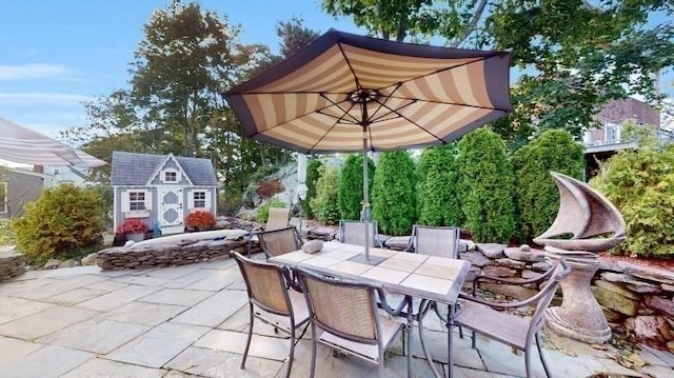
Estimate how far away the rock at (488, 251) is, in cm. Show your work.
Endpoints: (476, 247), (505, 247)
Physical size ≈ 39.2 cm
Size in the image = 505 − 476 = 29 px
Focal length ≈ 280 px
Depth = focal length × physical size / size in the image = 280 × 39.2 / 29 = 378.5 cm
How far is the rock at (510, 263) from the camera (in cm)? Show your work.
Endpoints: (494, 260), (525, 267)
Physical size ≈ 41.5 cm
Size in the image = √((525 − 494)² + (267 − 260)²) = 32 px
Depth = focal length × physical size / size in the image = 280 × 41.5 / 32 = 363.1 cm
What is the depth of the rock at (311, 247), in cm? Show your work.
Endpoints: (301, 249), (323, 245)
Physical size ≈ 23.8 cm
Size in the image = √((323 − 301)² + (249 − 245)²) = 22 px
Depth = focal length × physical size / size in the image = 280 × 23.8 / 22 = 302.9 cm
